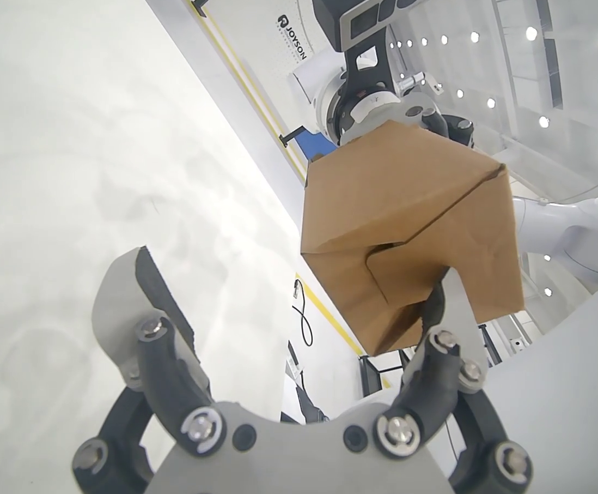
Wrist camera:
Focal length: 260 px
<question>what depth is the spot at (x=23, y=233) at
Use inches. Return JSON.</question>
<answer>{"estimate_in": 7.2}</answer>
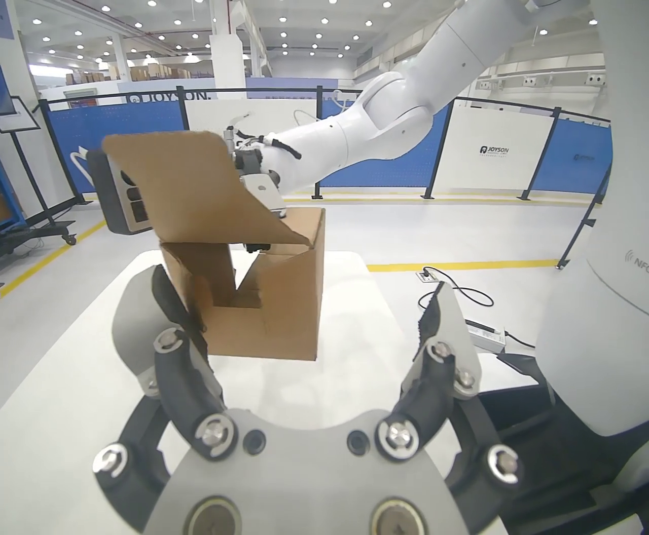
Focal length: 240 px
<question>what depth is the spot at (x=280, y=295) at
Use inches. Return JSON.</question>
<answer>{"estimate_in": 4.8}</answer>
